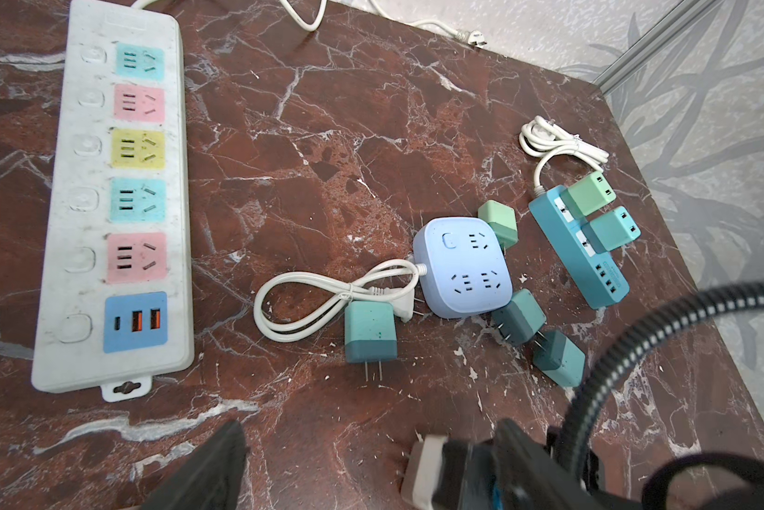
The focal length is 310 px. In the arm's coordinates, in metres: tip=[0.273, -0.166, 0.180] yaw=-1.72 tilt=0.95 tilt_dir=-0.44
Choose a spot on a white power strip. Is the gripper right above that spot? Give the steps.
White power strip: pixel (115, 200)
Going straight down, the gripper lands at: (282, 426)
Error right in the image ≈ -0.137 m
Error up in the image ≈ 0.138 m
Image right, in the arm's axes = (cos(yaw), sin(yaw)) = (cos(-1.72), sin(-1.72)) = (-0.149, -0.989)
Image up, in the arm's axes = (-sin(yaw), cos(yaw)) = (0.989, -0.149)
Move = error right × image right + error up × image up = -0.137 × (-0.149, -0.989) + 0.138 × (0.989, -0.149) = (0.157, 0.115) m
Goal = tip + move = (0.273, -0.166) + (0.157, 0.115) = (0.430, -0.051) m
Length of the move = √(0.157² + 0.115²) = 0.195 m
Lined up (within 0.02 m)? 0.195 ≥ 0.02, so no
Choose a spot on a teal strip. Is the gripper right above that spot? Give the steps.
Teal strip: pixel (581, 253)
Going straight down, the gripper lands at: (282, 426)
Error right in the image ≈ 0.355 m
Error up in the image ≈ 0.182 m
Image right, in the arm's axes = (cos(yaw), sin(yaw)) = (cos(-1.72), sin(-1.72)) = (-0.149, -0.989)
Image up, in the arm's axes = (-sin(yaw), cos(yaw)) = (0.989, -0.149)
Move = error right × image right + error up × image up = 0.355 × (-0.149, -0.989) + 0.182 × (0.989, -0.149) = (0.127, -0.378) m
Goal = tip + move = (0.273, -0.166) + (0.127, -0.378) = (0.400, -0.544) m
Length of the move = √(0.127² + (-0.378)²) = 0.399 m
Lined up (within 0.02 m)? 0.399 ≥ 0.02, so no
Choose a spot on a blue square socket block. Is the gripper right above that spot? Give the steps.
Blue square socket block: pixel (463, 268)
Going straight down, the gripper lands at: (282, 426)
Error right in the image ≈ 0.162 m
Error up in the image ≈ 0.134 m
Image right, in the arm's axes = (cos(yaw), sin(yaw)) = (cos(-1.72), sin(-1.72)) = (-0.149, -0.989)
Image up, in the arm's axes = (-sin(yaw), cos(yaw)) = (0.989, -0.149)
Move = error right × image right + error up × image up = 0.162 × (-0.149, -0.989) + 0.134 × (0.989, -0.149) = (0.108, -0.180) m
Goal = tip + move = (0.273, -0.166) + (0.108, -0.180) = (0.381, -0.346) m
Length of the move = √(0.108² + (-0.180)²) = 0.210 m
Lined up (within 0.02 m)? 0.210 ≥ 0.02, so no
